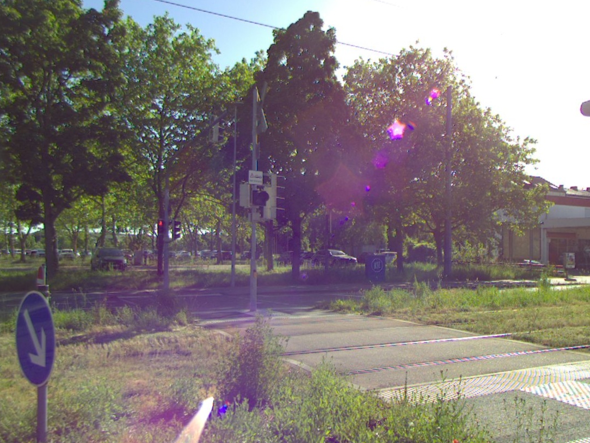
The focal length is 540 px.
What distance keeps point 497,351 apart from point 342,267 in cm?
2802

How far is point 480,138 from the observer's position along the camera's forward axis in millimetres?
38816

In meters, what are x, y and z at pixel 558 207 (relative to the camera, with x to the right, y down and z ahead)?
(28.51, -1.45, 56.66)

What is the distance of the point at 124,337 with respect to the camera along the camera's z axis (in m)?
8.77

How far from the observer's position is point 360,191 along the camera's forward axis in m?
29.7

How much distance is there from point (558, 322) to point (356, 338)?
4.74m

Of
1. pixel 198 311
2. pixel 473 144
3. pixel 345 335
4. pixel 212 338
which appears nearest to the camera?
pixel 212 338

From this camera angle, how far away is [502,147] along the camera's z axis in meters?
39.1

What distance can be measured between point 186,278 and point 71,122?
29.1 ft

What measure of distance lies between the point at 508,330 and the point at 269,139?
19.1 metres

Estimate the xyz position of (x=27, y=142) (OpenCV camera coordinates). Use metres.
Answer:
(-10.35, -2.92, 21.56)

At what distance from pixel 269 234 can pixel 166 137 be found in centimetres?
963

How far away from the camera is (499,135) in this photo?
4375 centimetres

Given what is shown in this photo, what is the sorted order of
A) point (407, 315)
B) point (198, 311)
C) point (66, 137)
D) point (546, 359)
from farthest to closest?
point (66, 137)
point (198, 311)
point (407, 315)
point (546, 359)

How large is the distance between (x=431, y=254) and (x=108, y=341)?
44789 millimetres

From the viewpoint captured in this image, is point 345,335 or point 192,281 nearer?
point 345,335

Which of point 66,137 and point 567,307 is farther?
point 66,137

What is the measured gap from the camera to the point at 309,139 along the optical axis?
26578mm

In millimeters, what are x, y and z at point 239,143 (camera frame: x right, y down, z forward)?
(-2865, -3887, 28211)

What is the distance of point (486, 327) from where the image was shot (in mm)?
9881

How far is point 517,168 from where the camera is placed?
43930mm

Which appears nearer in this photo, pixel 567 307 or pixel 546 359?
pixel 546 359

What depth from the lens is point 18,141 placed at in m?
21.3
